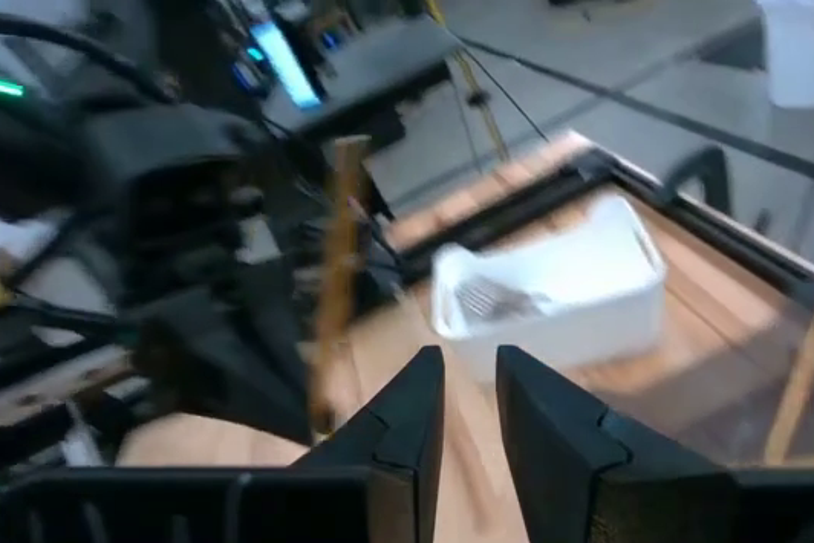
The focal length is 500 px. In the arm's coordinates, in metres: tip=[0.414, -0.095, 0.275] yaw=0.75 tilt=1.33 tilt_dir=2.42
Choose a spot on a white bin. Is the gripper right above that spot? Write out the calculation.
White bin: pixel (594, 266)
Spot straight below the gripper: below the picture
Error right in the picture ≈ 0.067 m
Error up in the picture ≈ 0.343 m
Picture right, in the arm's axes = (cos(yaw), sin(yaw)) = (cos(0.75), sin(0.75)) = (0.732, 0.682)
Picture up, in the arm's axes = (-sin(yaw), cos(yaw)) = (-0.682, 0.732)
Move = error right × picture right + error up × picture up = 0.067 × (0.732, 0.682) + 0.343 × (-0.682, 0.732) = (-0.185, 0.297) m
Goal = tip + move = (0.414, -0.095) + (-0.185, 0.297) = (0.229, 0.202) m
Length of the move = √((-0.185)² + 0.297²) = 0.350 m
Lined up (within 0.02 m)? 0.350 ≥ 0.02, so no
